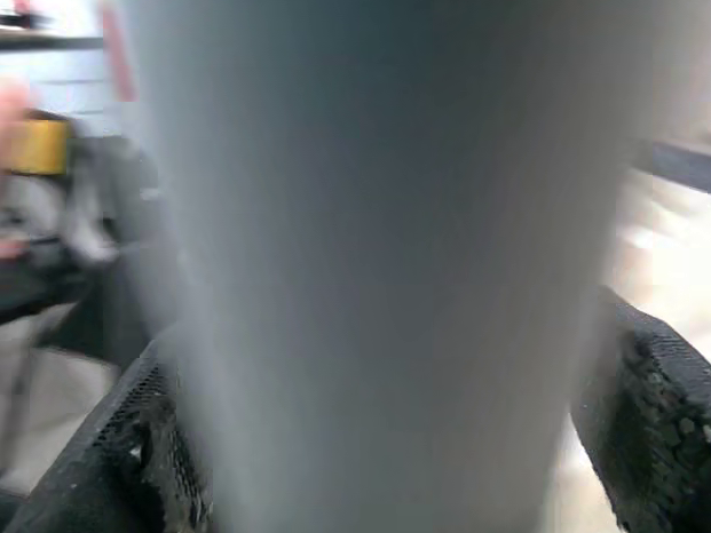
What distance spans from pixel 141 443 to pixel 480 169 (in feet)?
0.179

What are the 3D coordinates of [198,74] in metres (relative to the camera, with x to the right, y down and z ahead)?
(-0.016, -0.019, 0.046)

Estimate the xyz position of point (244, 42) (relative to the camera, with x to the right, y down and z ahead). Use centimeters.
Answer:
(-1.0, -2.1, 4.2)

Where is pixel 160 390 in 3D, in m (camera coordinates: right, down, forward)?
(-0.028, 0.018, 0.066)

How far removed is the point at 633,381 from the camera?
6.6 centimetres

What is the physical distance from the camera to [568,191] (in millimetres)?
45

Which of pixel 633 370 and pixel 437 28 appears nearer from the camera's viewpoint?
pixel 437 28

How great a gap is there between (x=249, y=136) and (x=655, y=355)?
0.200ft

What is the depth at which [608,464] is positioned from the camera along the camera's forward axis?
0.070m

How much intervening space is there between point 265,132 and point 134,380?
0.044 m

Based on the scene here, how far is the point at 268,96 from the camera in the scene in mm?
44

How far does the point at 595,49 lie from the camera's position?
1.57 inches

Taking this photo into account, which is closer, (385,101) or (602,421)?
(385,101)

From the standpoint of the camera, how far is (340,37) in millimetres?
40

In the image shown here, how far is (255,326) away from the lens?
55 mm

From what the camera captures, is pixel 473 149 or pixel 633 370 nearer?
pixel 473 149

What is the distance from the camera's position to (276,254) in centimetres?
5.0

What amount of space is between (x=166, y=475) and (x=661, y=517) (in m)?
0.068

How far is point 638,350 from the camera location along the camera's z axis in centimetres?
6.6

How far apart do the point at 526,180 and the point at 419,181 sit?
0.010 metres
